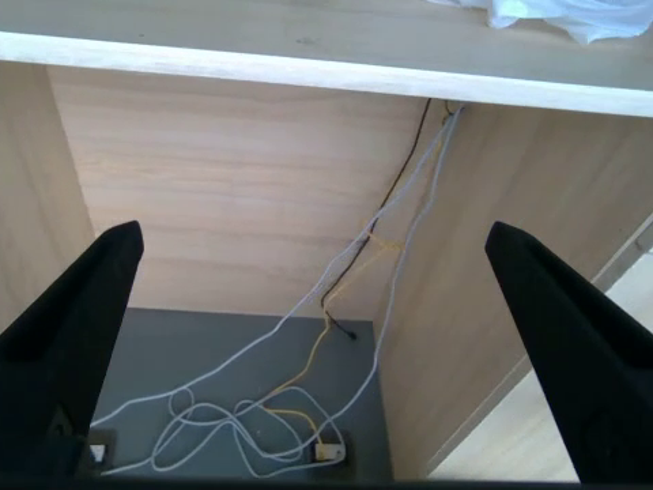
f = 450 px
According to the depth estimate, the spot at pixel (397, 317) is 1107 millimetres from the camera.
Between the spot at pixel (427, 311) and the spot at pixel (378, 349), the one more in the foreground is the spot at pixel (427, 311).
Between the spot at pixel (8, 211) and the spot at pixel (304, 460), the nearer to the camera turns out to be the spot at pixel (8, 211).
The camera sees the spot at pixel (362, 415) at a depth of 1142 millimetres.
